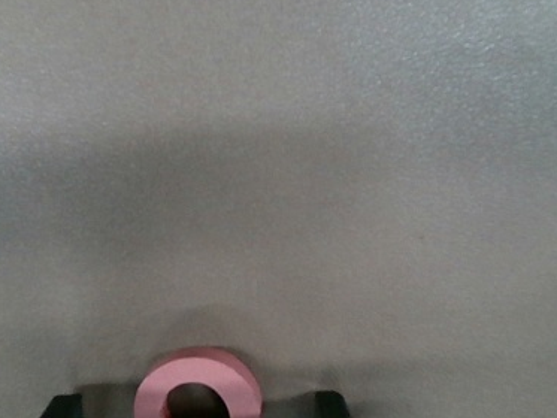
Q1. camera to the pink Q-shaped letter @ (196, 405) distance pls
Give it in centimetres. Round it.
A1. 15 centimetres

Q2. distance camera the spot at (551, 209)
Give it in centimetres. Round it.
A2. 15 centimetres

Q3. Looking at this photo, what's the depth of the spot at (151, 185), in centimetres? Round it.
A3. 14 centimetres

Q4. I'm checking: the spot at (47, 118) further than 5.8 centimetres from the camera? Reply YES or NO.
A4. YES

